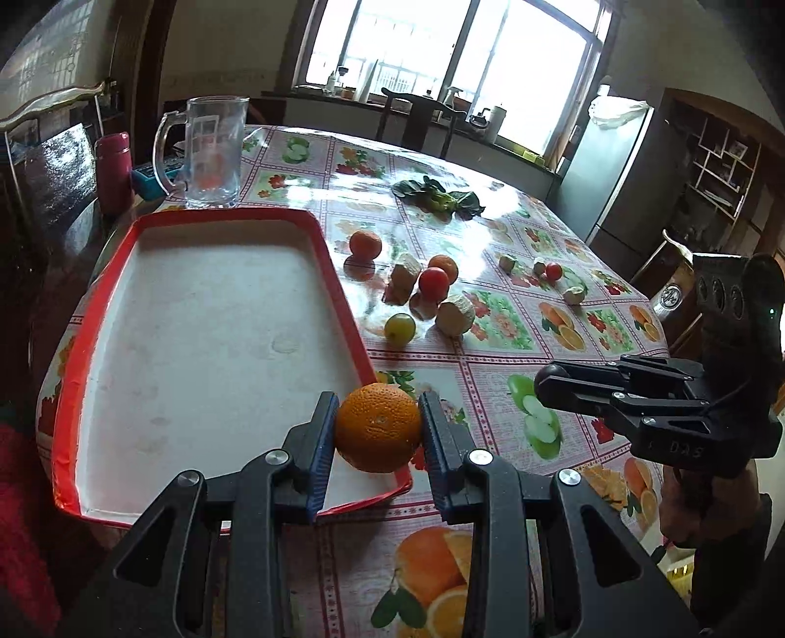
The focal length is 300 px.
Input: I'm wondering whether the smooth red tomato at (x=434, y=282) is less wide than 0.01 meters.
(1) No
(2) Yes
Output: (1) No
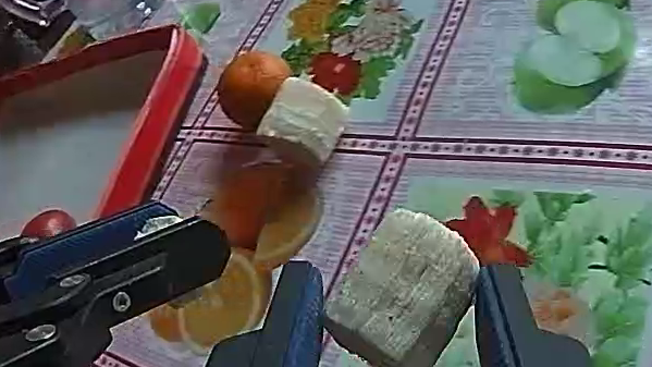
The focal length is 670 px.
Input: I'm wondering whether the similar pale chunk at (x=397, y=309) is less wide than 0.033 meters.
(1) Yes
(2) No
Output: (1) Yes
